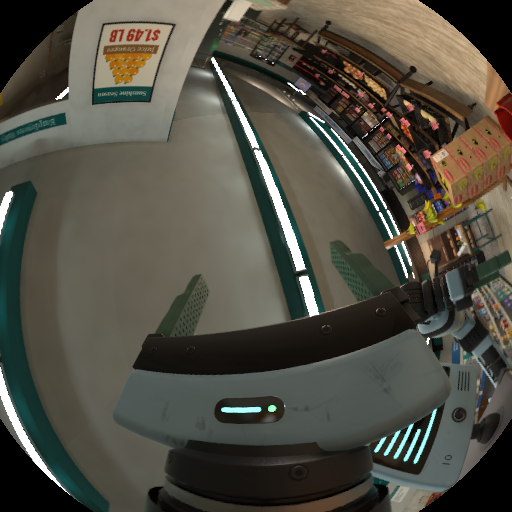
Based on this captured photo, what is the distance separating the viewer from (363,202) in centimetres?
371.6

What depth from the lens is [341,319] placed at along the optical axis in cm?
5.5

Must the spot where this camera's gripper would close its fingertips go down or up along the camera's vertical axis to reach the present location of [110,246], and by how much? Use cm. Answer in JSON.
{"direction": "up", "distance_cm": 7.7}

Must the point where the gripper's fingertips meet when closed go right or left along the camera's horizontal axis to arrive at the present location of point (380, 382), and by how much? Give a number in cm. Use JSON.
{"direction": "right", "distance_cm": 2.3}

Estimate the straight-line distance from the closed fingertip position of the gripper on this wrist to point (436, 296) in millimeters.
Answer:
321

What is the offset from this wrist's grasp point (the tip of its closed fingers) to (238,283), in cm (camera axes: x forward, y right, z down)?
(125.1, -14.4, 20.3)

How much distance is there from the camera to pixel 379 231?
356.7 cm

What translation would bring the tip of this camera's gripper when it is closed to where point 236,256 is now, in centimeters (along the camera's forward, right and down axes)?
(133.3, -16.8, -0.6)

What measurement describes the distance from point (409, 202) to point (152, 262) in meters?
7.239

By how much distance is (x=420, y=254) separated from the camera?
4701mm

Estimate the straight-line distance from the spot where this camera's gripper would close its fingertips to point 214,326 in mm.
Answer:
1175

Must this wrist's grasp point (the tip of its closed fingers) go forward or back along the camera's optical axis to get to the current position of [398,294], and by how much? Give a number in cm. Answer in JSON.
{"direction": "back", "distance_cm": 8.7}

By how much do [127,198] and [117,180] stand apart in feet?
0.801

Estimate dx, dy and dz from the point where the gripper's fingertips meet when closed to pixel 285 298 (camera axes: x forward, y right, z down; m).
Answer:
(1.410, 0.251, 0.363)

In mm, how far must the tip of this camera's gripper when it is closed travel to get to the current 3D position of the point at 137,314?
1167

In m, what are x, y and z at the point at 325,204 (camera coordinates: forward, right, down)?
(2.588, 1.065, -0.789)

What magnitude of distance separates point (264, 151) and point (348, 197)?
216.7 cm

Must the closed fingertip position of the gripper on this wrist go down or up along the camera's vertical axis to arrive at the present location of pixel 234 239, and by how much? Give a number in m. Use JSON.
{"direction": "up", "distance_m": 0.150}

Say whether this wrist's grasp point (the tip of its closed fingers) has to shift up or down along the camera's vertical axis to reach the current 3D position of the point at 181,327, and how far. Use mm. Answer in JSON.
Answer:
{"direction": "down", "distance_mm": 35}

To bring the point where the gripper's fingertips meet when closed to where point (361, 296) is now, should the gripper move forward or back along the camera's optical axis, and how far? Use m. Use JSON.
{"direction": "back", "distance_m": 0.063}
